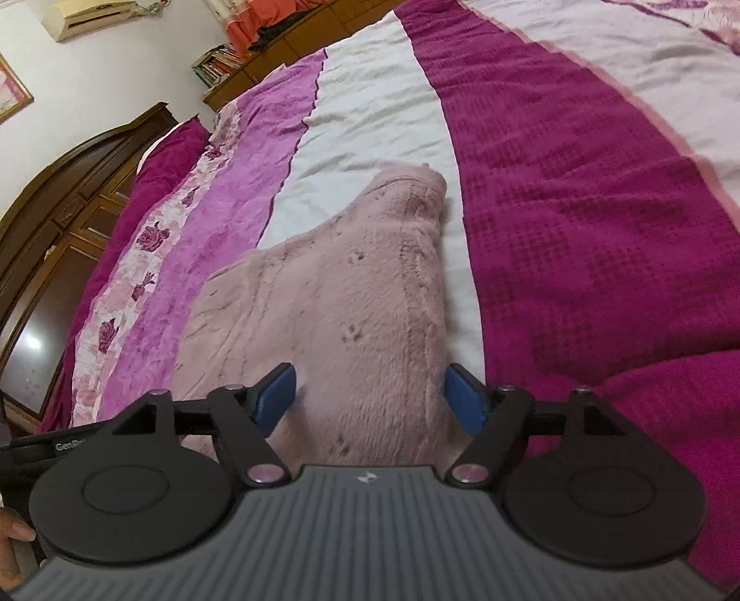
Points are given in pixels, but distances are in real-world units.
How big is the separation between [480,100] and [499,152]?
0.120 m

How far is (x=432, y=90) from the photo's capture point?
42.7cm

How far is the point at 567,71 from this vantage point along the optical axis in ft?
0.897

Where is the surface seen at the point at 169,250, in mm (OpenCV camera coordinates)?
(-520, -98, 792)

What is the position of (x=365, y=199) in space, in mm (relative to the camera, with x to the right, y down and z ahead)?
(-3, -70, 267)

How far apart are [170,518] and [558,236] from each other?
22.3cm

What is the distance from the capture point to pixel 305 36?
72.80 inches

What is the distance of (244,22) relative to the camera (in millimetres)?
1854

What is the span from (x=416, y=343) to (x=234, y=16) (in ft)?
9.298

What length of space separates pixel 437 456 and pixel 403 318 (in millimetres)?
66

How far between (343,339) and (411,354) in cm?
3.2

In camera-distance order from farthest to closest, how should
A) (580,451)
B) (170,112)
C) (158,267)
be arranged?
(170,112), (158,267), (580,451)

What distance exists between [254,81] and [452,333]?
257.3cm

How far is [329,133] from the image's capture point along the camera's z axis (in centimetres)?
56.8

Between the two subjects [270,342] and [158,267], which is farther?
[158,267]

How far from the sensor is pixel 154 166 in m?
1.126

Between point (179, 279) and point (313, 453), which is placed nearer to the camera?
point (313, 453)

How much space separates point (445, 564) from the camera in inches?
1.39

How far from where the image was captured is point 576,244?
7.04 inches

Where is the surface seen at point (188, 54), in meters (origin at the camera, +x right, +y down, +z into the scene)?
(-1.522, -1.969, 2.118)

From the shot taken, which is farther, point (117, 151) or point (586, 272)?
point (117, 151)

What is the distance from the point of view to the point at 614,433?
0.207ft

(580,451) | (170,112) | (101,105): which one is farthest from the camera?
(170,112)
